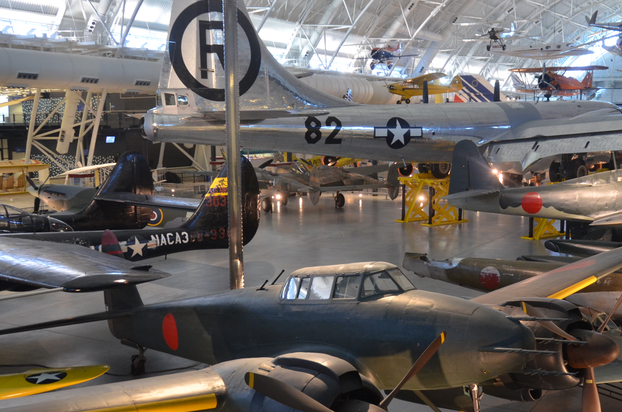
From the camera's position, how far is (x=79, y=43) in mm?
30338

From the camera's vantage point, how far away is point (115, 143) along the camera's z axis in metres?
44.1

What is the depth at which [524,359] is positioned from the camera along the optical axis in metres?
4.62

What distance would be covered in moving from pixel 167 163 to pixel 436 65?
2952 centimetres

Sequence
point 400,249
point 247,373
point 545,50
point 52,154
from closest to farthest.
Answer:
point 247,373
point 400,249
point 52,154
point 545,50

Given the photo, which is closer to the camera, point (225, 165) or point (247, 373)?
point (247, 373)

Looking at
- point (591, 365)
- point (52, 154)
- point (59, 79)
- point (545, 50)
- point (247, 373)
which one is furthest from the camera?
point (545, 50)

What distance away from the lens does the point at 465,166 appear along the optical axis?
13.8 m

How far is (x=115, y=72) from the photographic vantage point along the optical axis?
2909 cm

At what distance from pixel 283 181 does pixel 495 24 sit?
3767cm

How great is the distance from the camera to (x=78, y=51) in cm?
3136

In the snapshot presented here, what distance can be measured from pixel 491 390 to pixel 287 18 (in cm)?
3942

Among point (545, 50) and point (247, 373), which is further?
point (545, 50)

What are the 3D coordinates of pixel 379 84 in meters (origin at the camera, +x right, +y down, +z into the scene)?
(5.25, -9.24, 44.07)

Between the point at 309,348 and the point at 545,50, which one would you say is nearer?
the point at 309,348

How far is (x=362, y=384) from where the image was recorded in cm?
420

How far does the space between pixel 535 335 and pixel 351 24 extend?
39354 mm

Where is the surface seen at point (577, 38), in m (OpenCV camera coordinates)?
(28.68, -18.08, 60.11)

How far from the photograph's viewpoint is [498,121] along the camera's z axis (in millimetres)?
17093

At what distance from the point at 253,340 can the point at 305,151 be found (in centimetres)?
1018

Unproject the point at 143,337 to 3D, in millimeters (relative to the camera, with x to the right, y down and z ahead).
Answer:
(-1980, 1578, 7293)

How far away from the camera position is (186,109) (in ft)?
43.4

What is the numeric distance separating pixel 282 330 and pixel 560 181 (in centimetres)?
1351
